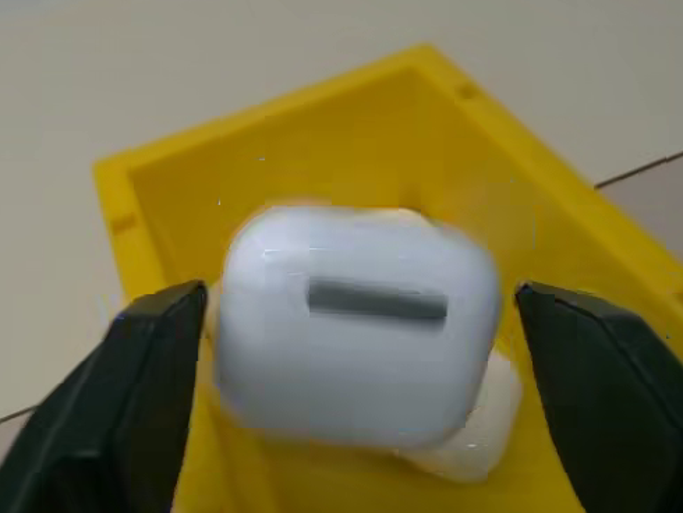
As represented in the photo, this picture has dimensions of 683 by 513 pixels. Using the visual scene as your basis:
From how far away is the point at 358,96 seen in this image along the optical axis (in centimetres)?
18.1

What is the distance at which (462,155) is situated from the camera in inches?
6.71

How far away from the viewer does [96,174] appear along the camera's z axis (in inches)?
6.39

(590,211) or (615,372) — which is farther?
(590,211)

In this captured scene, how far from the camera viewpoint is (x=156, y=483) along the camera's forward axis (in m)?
0.068

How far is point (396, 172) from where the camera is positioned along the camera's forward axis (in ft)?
0.656

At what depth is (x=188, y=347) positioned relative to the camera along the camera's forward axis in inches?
3.63

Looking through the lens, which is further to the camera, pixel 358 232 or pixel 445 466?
pixel 445 466

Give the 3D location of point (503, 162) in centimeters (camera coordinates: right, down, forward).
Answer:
(4.4, -2.6, 15.4)

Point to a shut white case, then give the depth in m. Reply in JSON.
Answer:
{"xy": [351, 336], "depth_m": 0.090}

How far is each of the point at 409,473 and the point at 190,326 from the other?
0.096 meters

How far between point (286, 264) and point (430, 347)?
0.027 meters

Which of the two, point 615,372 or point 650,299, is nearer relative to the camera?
point 615,372

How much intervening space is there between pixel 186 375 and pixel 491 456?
0.316ft

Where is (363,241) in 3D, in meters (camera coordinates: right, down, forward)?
(0.003, -0.002, 0.092)

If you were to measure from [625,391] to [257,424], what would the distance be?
0.057 m

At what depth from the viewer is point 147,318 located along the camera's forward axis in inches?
3.13

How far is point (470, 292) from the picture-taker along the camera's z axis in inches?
3.58
